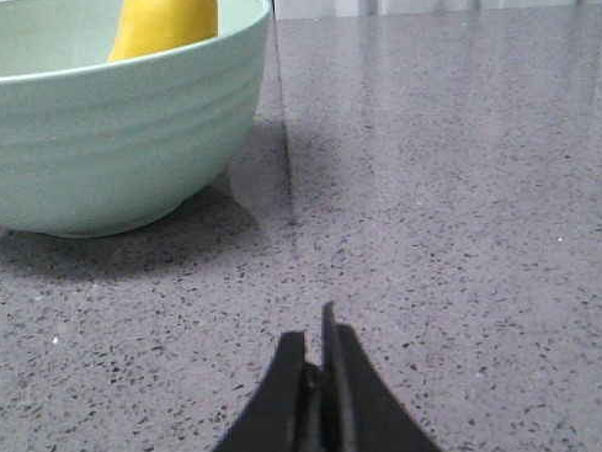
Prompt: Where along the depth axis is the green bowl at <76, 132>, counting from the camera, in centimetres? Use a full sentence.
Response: The estimated depth of the green bowl at <76, 132> from the camera is 22.7cm.

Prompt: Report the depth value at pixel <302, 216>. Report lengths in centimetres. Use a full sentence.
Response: The camera is separated from pixel <302, 216> by 30.8cm.

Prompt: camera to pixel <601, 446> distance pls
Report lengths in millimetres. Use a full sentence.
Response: Pixel <601, 446> lies at roughly 179mm from the camera.

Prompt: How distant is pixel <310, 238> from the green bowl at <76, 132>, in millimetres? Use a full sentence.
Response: The segment joining the green bowl at <76, 132> and pixel <310, 238> has a length of 115mm.

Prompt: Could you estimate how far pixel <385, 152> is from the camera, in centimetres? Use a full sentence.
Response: In this image, the depth of pixel <385, 152> is roughly 37.1cm.

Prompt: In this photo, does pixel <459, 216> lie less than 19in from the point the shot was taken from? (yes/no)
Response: yes

